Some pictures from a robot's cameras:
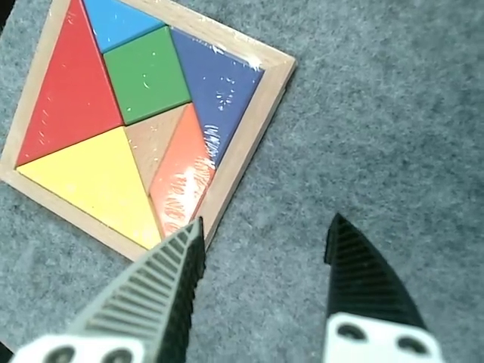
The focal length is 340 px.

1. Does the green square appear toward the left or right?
Left.
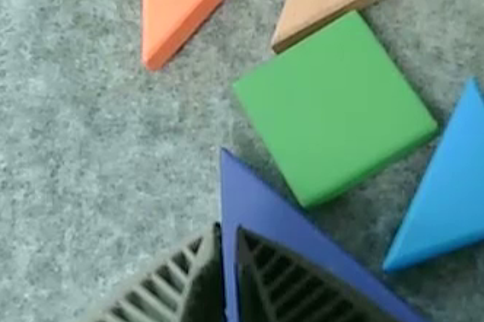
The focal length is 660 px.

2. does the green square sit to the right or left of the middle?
Right.
